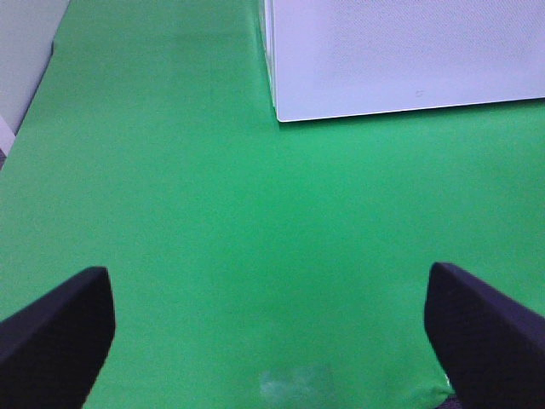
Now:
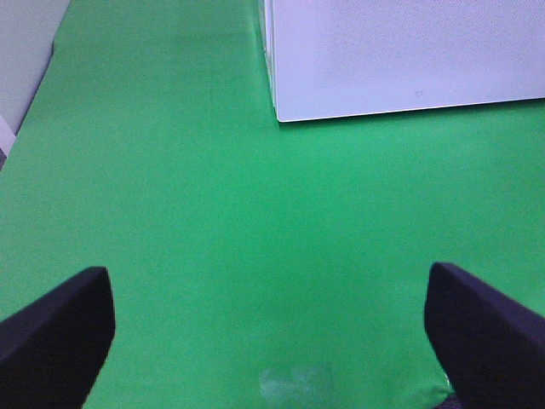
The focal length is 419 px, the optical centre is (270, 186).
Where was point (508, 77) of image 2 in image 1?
[509, 77]
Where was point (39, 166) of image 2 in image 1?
[39, 166]
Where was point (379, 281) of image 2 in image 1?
[379, 282]
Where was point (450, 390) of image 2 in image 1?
[451, 391]
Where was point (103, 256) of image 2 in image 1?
[103, 257]
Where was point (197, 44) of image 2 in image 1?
[197, 44]
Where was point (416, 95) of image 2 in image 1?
[417, 94]
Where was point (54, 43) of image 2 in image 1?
[53, 42]
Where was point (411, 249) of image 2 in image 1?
[412, 249]
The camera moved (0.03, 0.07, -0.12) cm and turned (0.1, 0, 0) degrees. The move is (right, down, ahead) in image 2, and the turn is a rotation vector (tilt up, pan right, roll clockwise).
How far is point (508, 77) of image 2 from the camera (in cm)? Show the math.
Match in image 1: (509, 77)
Lens distortion: small
Without the rotation = (509, 77) rotated by (-0.1, 0, 0) degrees = (509, 78)
Shift in x = 509 - 508 = 1 px, too small to triangulate
Depth ~ 51.4 cm
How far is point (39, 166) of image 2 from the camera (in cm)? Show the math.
Match in image 1: (39, 166)
Lens distortion: small
Without the rotation = (39, 166) rotated by (-0.1, 0, 0) degrees = (39, 167)
Shift in y = 167 - 166 = 1 px, too small to triangulate
Depth ~ 51.9 cm
